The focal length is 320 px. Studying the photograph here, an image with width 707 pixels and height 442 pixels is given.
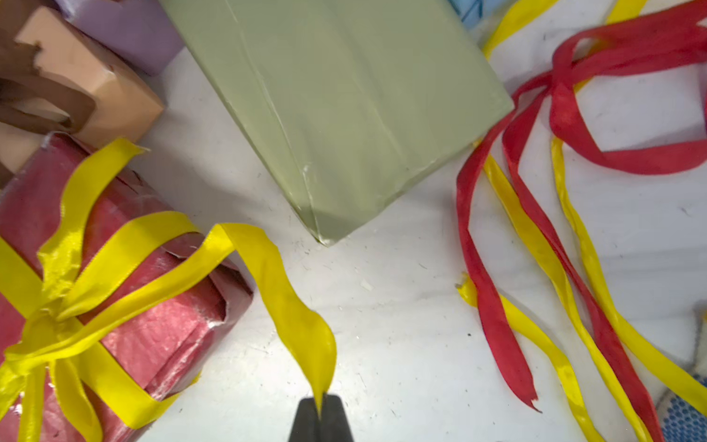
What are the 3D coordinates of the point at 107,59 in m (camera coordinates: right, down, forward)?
(-0.146, -0.089, 0.174)

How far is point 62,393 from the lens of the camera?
13.5 centimetres

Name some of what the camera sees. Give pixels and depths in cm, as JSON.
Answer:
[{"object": "red box", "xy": [173, 319], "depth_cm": 15.2}, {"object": "loose yellow ribbon", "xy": [541, 4], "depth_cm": 25.1}, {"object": "worktop", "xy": [383, 309], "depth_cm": 23.6}, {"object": "loose red ribbon", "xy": [653, 161], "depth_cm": 24.7}, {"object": "yellow bow", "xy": [51, 314], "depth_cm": 13.9}]

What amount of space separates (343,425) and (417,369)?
17.4 centimetres

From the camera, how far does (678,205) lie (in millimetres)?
257

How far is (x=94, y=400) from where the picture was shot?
14.8cm

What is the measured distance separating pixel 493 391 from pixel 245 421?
18.4cm

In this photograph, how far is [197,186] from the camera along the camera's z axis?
22.9cm

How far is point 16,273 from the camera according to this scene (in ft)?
0.47

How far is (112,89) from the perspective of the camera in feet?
0.56

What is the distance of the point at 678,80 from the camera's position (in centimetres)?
26.1

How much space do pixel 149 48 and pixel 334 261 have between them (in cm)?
18.8

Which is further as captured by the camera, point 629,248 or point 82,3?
point 629,248

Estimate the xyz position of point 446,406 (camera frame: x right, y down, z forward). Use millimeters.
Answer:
(67, 127, 237)

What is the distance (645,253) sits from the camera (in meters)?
0.25

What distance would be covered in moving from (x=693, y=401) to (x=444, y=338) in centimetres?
16.3

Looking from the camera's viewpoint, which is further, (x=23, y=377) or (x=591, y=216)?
(x=591, y=216)

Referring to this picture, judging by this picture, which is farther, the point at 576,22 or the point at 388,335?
the point at 576,22
